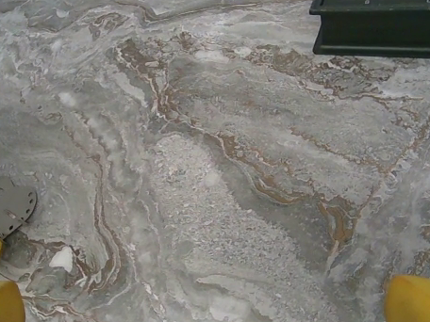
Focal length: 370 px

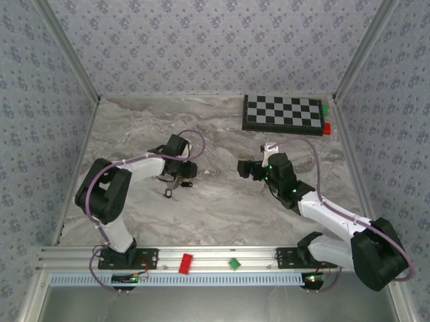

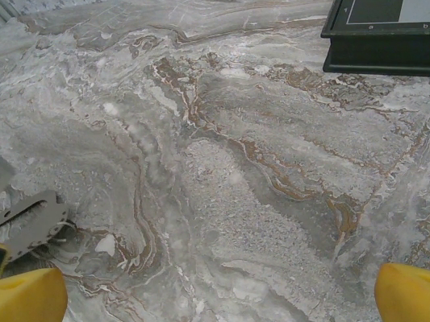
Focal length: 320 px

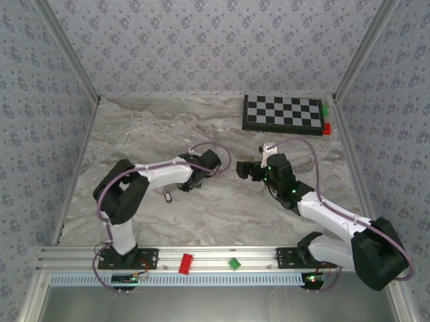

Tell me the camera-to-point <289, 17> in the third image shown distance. That's 375 millimeters.
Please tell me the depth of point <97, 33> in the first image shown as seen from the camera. The camera is 433 millimeters from point <97, 33> in the first image shown.
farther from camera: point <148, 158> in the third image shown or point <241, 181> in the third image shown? The farther one is point <148, 158> in the third image shown.
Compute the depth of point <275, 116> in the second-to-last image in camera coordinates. Approximately 297 millimeters.
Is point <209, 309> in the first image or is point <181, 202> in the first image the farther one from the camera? Point <181, 202> in the first image is farther.
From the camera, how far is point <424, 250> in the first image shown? 209 millimeters or so.
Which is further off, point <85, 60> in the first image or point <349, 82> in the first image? It's point <85, 60> in the first image.
